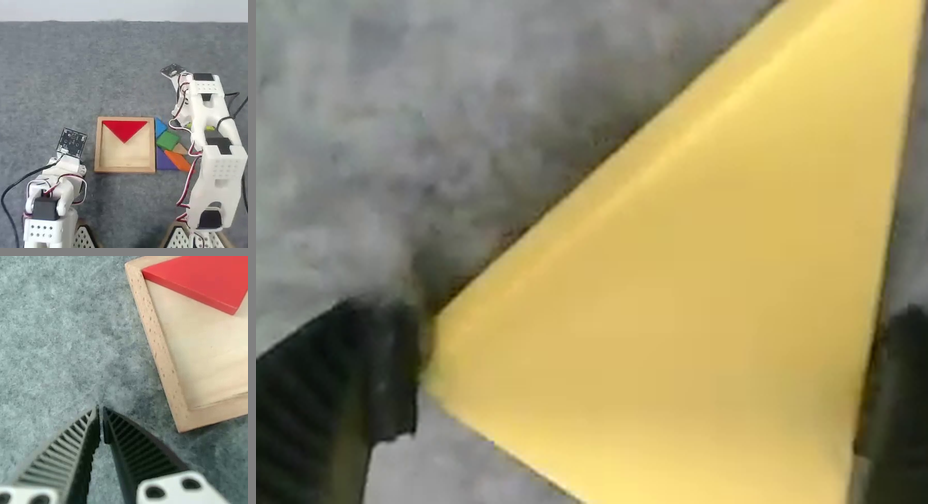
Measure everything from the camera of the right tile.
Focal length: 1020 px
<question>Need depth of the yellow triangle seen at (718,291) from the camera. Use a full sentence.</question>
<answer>The distance between the lens and the yellow triangle seen at (718,291) is 4.3 inches.</answer>
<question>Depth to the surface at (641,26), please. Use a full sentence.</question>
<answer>Looking through the camera, the surface at (641,26) is about 3.9 inches away.</answer>
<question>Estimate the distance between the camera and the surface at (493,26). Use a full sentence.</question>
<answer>From where the picture was taken, the surface at (493,26) is about 3.9 inches away.</answer>
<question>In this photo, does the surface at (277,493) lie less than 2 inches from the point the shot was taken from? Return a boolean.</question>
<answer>false</answer>
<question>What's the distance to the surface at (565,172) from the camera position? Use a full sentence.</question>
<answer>Seen from the camera, the surface at (565,172) lies at a depth of 4.2 inches.</answer>
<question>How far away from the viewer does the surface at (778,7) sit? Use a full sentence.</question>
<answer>Judging by eye, the surface at (778,7) is 3.8 inches from the camera.</answer>
